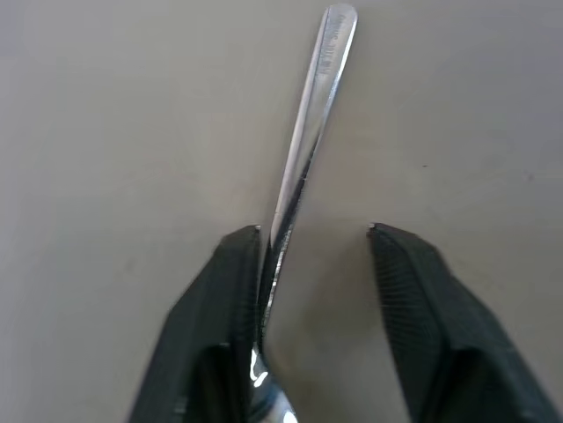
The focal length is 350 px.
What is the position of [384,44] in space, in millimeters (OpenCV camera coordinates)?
(34, -57, 115)

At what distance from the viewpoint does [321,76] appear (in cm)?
10.9

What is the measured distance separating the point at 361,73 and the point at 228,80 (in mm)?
45

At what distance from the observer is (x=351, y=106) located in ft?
0.36

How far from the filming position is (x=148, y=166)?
0.371 ft

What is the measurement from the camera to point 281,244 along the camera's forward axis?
0.10 metres

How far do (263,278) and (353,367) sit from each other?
3.2 centimetres

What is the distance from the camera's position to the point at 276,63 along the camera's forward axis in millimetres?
117

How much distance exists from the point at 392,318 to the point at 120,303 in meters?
0.08

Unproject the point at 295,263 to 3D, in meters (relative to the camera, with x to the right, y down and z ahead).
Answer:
(0.004, 0.014, 0.097)

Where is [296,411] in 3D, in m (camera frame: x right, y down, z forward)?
(0.003, 0.050, 0.088)

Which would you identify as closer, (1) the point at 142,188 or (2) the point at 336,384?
(2) the point at 336,384

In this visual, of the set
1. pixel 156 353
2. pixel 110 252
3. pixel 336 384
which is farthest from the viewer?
pixel 110 252

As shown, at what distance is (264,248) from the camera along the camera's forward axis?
0.325ft

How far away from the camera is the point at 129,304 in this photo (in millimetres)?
99

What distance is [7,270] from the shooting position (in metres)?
0.11

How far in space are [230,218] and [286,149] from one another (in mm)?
27

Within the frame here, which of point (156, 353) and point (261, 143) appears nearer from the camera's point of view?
point (156, 353)

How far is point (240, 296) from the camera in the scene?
0.228ft

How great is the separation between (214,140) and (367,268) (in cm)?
6.2

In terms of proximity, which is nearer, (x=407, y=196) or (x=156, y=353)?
(x=156, y=353)

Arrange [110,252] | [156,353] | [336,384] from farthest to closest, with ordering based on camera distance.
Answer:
[110,252]
[336,384]
[156,353]

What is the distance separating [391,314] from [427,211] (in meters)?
0.03
